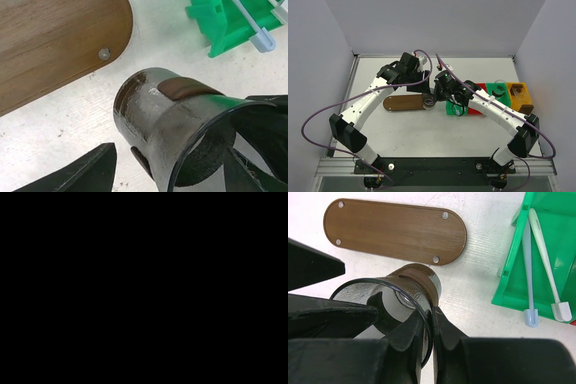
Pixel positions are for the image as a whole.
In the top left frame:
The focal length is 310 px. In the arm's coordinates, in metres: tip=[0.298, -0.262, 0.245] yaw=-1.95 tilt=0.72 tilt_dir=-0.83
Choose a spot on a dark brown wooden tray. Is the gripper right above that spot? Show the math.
Dark brown wooden tray: pixel (10, 52)
Going straight down, the gripper lands at: (168, 152)
Gap right in the image ~ -0.093 m
Gap up in the image ~ 0.042 m
Image right, in the arm's axes = (cos(yaw), sin(yaw)) = (cos(-1.95), sin(-1.95)) = (-0.370, -0.929)
Image up, in the arm's axes = (-sin(yaw), cos(yaw)) = (0.929, -0.370)
Move = gap right * image right + gap up * image up = -0.093 * (-0.370, -0.929) + 0.042 * (0.929, -0.370) = (0.073, 0.071) m
Target = tip + move = (0.298, -0.262) + (0.073, 0.071) = (0.371, -0.191) m
Distance to move = sqrt(0.073**2 + 0.071**2) = 0.102 m
Lined up (within 0.02 m)? 0.102 >= 0.02, so no
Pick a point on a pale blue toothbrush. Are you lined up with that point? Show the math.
Pale blue toothbrush: pixel (238, 5)
Going straight down, the gripper lands at: (168, 152)
Gap right in the image ~ 0.144 m
Gap up in the image ~ 0.091 m
Image right, in the arm's axes = (cos(yaw), sin(yaw)) = (cos(-1.95), sin(-1.95)) = (-0.370, -0.929)
Image up, in the arm's axes = (-sin(yaw), cos(yaw)) = (0.929, -0.370)
Move = gap right * image right + gap up * image up = 0.144 * (-0.370, -0.929) + 0.091 * (0.929, -0.370) = (0.031, -0.167) m
Target = tip + move = (0.298, -0.262) + (0.031, -0.167) = (0.329, -0.429) m
Distance to move = sqrt(0.031**2 + (-0.167)**2) = 0.170 m
Lined up (within 0.02 m)? 0.170 >= 0.02, so no
